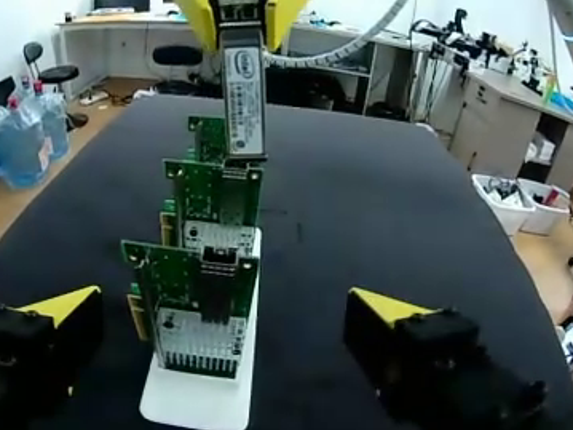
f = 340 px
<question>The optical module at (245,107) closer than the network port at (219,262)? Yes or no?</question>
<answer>yes</answer>
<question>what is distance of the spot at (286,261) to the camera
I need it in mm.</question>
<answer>359 millimetres</answer>
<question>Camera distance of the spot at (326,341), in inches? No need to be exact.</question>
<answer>11 inches</answer>
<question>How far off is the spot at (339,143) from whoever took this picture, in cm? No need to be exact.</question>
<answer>60 centimetres</answer>
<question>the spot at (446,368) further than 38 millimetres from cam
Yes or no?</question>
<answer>yes</answer>
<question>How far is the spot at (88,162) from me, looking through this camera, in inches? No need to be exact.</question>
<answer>17 inches</answer>
